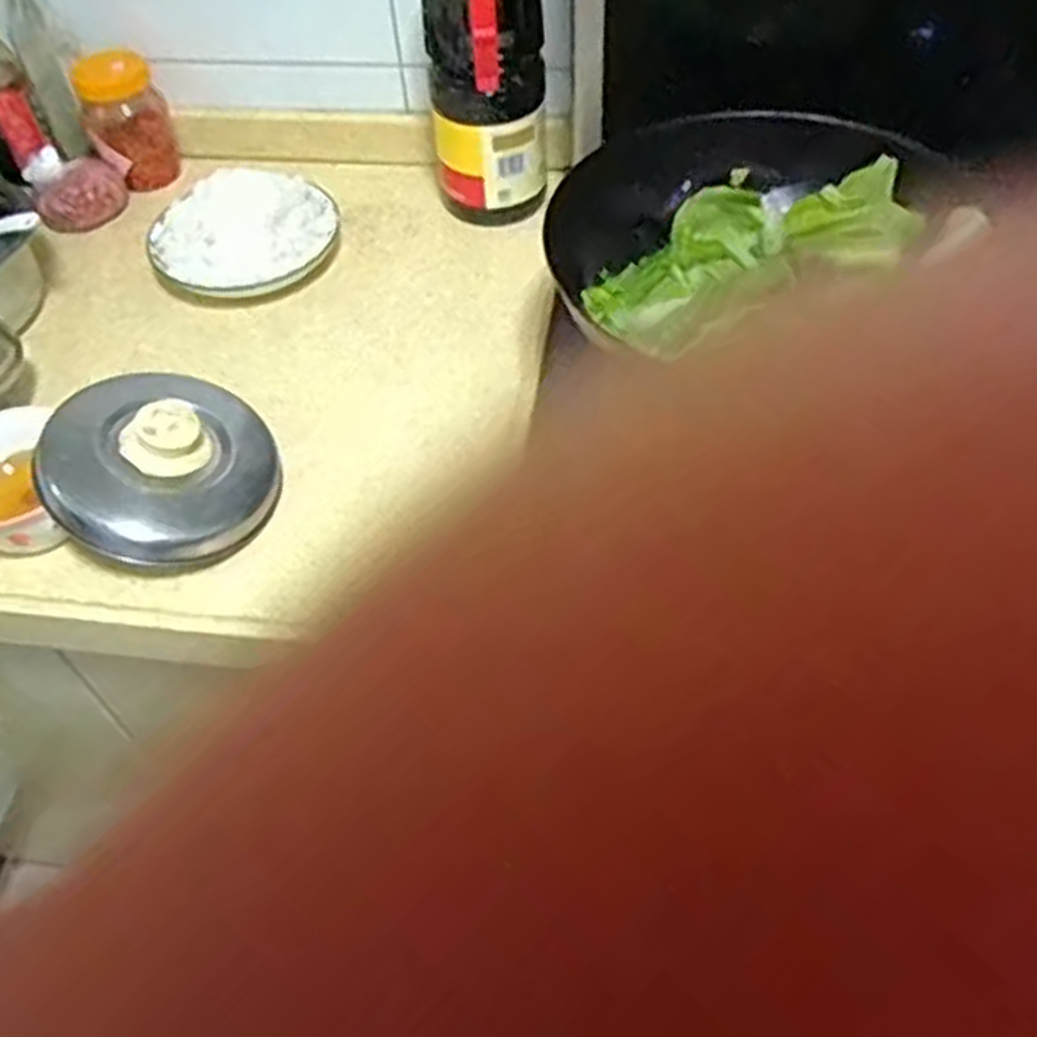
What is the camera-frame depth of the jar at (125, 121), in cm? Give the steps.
Edges: (104, 49), (151, 191)
Real span across the view: about 15.2 cm
Span in pixels = sqrt((151 - 104)^2 + (191 - 49)^2) = 150 px
Focal length: about 950 px
Depth = focal length * real span / span in pixels = 950 * 15.2 / 150 = 96.3 cm
